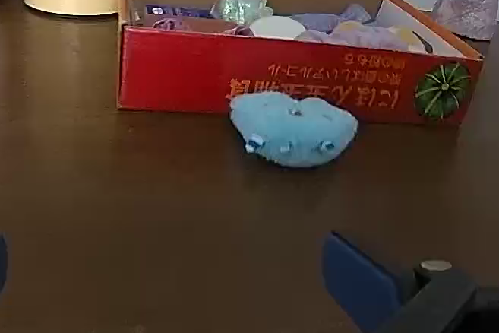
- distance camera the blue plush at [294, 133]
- ~0.389m.
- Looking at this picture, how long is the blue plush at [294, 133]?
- ~0.091m.
